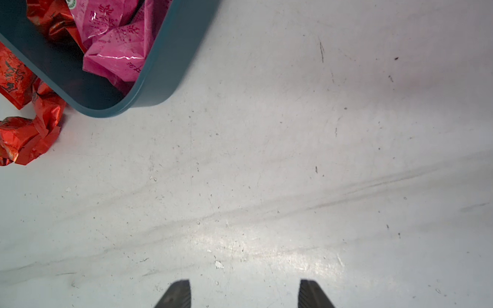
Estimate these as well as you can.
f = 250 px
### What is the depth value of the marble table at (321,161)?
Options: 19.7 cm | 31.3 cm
19.7 cm

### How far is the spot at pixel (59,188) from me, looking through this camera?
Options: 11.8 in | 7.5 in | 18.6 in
11.8 in

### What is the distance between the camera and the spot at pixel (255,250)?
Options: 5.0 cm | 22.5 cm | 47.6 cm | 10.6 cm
22.5 cm

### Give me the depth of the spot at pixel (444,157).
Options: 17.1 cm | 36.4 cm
17.1 cm

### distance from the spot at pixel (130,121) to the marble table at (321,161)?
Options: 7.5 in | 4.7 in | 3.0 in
7.5 in

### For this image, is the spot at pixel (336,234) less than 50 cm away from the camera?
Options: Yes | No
Yes

